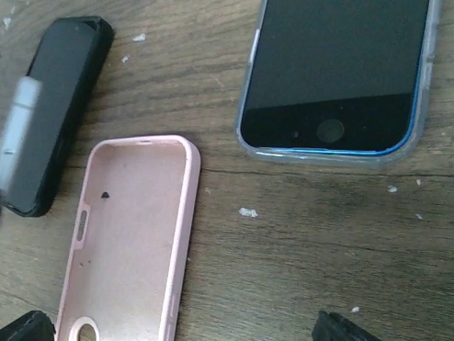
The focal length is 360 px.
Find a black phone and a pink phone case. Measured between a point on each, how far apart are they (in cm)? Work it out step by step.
Black phone: pixel (73, 46), depth ~ 25.9 cm
Pink phone case: pixel (120, 296), depth ~ 20.3 cm
Gap in the image plane ~ 17.2 cm
Depth gap = 25.9 - 20.3 = 5.6 cm
Total distance = sqrt(gap in the image plane**2 + depth gap**2) = sqrt(17.2**2 + 5.6**2) = 18.1 cm
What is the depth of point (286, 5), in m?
0.174
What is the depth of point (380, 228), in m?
0.141
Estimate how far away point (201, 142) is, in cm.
19.6
